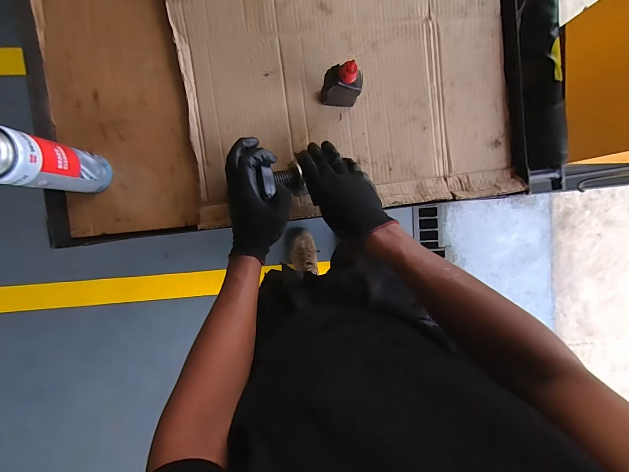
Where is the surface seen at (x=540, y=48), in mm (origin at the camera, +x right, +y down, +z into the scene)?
(416, -345, 599)

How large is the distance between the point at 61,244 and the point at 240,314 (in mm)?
350

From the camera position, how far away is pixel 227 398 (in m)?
0.36

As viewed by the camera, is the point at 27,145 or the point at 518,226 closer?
the point at 27,145

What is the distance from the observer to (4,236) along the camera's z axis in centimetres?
146.3

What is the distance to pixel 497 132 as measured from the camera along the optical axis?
59.2 cm

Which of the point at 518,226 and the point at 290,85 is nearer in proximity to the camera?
the point at 290,85

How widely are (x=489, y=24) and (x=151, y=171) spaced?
64.0cm

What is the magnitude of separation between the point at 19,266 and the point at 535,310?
229.2 centimetres

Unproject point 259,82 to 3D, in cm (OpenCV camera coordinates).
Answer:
(-9.4, -26.4, 55.9)

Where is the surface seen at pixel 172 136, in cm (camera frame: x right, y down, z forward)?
(-24.5, -17.2, 56.0)

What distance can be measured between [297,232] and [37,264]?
126.2cm

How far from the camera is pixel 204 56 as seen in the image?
0.54m

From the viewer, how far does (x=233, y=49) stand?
1.794ft

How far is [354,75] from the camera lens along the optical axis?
46.1cm

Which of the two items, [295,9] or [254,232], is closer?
[254,232]

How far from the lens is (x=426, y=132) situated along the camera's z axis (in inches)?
22.71

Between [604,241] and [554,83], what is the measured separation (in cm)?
133.3

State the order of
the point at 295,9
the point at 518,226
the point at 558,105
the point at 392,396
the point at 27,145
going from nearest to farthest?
the point at 392,396 < the point at 27,145 < the point at 295,9 < the point at 558,105 < the point at 518,226

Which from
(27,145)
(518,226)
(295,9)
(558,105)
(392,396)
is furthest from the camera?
(518,226)

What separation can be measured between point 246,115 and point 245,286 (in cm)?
30.5

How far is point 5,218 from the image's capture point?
145.8 centimetres

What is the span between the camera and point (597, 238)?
1.50m
